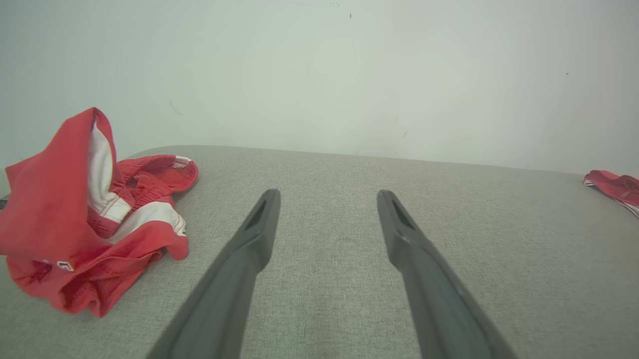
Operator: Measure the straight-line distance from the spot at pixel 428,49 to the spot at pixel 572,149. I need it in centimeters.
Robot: approximately 55.7 centimeters
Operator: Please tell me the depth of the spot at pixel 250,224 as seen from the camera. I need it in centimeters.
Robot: approximately 8.8 centimeters
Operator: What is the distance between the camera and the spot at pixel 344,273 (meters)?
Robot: approximately 0.223 meters
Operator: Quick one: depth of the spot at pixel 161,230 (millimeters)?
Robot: approximately 214 millimeters
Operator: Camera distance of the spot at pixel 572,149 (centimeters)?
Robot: approximately 67.5 centimeters
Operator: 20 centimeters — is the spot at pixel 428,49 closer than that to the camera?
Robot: no
